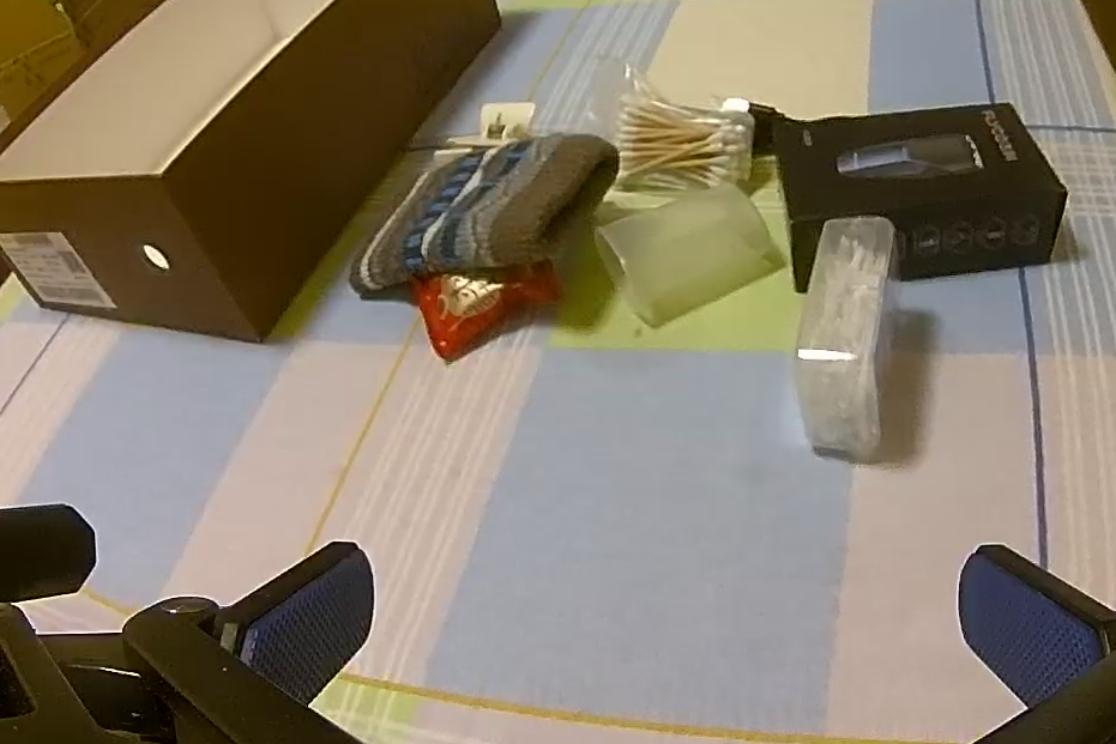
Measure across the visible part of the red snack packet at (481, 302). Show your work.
Physical size ~ 6.9 cm
Edge pixels: (424, 323), (558, 276)
Size in pixels = sqrt((558 - 424)**2 + (323 - 276)**2) = 142 px
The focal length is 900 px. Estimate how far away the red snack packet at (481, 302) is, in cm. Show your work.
Depth = focal length * physical size / size in pixels = 900 * 6.9 / 142 = 43.7 cm
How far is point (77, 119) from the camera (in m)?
0.54
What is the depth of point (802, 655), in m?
0.29
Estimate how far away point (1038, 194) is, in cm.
37.7
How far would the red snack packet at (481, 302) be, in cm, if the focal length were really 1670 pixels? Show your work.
Depth = focal length * physical size / size in pixels = 1670 * 6.9 / 142 = 81.1 cm
